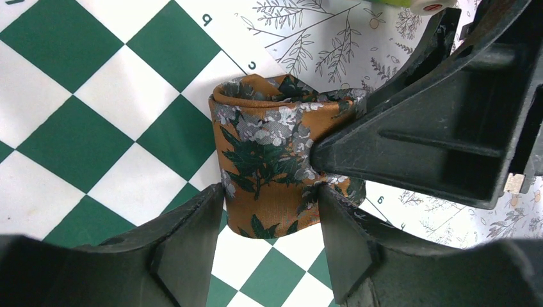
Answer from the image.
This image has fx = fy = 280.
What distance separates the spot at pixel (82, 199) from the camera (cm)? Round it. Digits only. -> 14
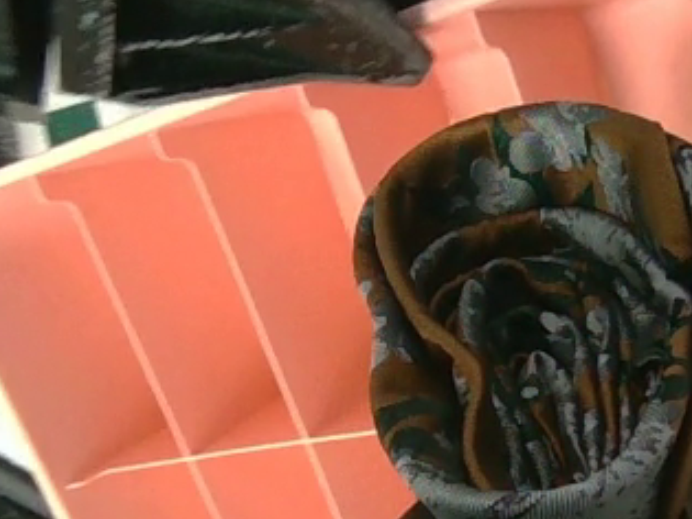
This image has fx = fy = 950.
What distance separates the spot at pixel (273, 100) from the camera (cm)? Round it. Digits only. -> 35
